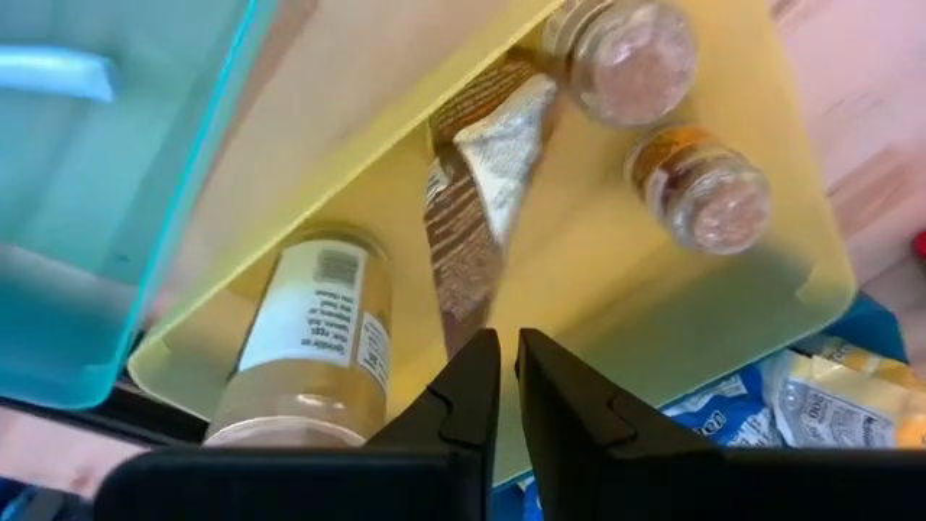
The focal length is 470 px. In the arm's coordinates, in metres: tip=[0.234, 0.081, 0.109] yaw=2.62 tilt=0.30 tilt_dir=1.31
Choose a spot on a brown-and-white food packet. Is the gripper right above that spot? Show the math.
Brown-and-white food packet: pixel (478, 203)
Going straight down, the gripper lands at: (495, 272)
Error right in the picture: about -0.004 m
Error up in the picture: about 0.015 m
Picture right, in the arm's axes = (cos(yaw), sin(yaw)) = (cos(2.62), sin(2.62)) = (-0.867, 0.498)
Picture up, in the arm's axes = (-sin(yaw), cos(yaw)) = (-0.498, -0.867)
Move = error right * picture right + error up * picture up = -0.004 * (-0.867, 0.498) + 0.015 * (-0.498, -0.867) = (-0.004, -0.015) m
Target = tip + move = (0.234, 0.081) + (-0.004, -0.015) = (0.230, 0.066) m
Distance to move = sqrt((-0.004)^2 + (-0.015)^2) = 0.016 m
Lined up (within 0.02 m)? 0.016 < 0.02, so yes
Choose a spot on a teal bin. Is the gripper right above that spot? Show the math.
Teal bin: pixel (100, 188)
Going straight down, the gripper lands at: (495, 272)
Error right in the picture: about -0.167 m
Error up in the picture: about -0.015 m (as if seen from straight overhead; perspective puts the point's pixel above the landing spot)
Picture right, in the arm's axes = (cos(yaw), sin(yaw)) = (cos(2.62), sin(2.62)) = (-0.867, 0.498)
Picture up, in the arm's axes = (-sin(yaw), cos(yaw)) = (-0.498, -0.867)
Move = error right * picture right + error up * picture up = -0.167 * (-0.867, 0.498) + (-0.015) * (-0.498, -0.867) = (0.152, -0.070) m
Target = tip + move = (0.234, 0.081) + (0.152, -0.070) = (0.386, 0.011) m
Distance to move = sqrt(0.152^2 + (-0.070)^2) = 0.167 m
Lined up (within 0.02 m)? 0.167 >= 0.02, so no
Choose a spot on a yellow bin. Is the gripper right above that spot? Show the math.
Yellow bin: pixel (753, 326)
Going straight down, the gripper lands at: (495, 272)
Error right in the picture: about 0.131 m
Error up in the picture: about -0.076 m
Picture right, in the arm's axes = (cos(yaw), sin(yaw)) = (cos(2.62), sin(2.62)) = (-0.867, 0.498)
Picture up, in the arm's axes = (-sin(yaw), cos(yaw)) = (-0.498, -0.867)
Move = error right * picture right + error up * picture up = 0.131 * (-0.867, 0.498) + (-0.076) * (-0.498, -0.867) = (-0.076, 0.131) m
Target = tip + move = (0.234, 0.081) + (-0.076, 0.131) = (0.158, 0.212) m
Distance to move = sqrt((-0.076)^2 + 0.131^2) = 0.151 m
Lined up (within 0.02 m)? 0.151 >= 0.02, so no
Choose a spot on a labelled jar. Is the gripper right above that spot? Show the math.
Labelled jar: pixel (303, 340)
Going straight down, the gripper lands at: (495, 272)
Error right in the picture: about -0.065 m
Error up in the picture: about -0.037 m
Picture right, in the arm's axes = (cos(yaw), sin(yaw)) = (cos(2.62), sin(2.62)) = (-0.867, 0.498)
Picture up, in the arm's axes = (-sin(yaw), cos(yaw)) = (-0.498, -0.867)
Move = error right * picture right + error up * picture up = -0.065 * (-0.867, 0.498) + (-0.037) * (-0.498, -0.867) = (0.075, 0.000) m
Target = tip + move = (0.234, 0.081) + (0.075, 0.000) = (0.309, 0.081) m
Distance to move = sqrt(0.075^2 + 0.000^2) = 0.075 m
Lined up (within 0.02 m)? 0.075 >= 0.02, so no
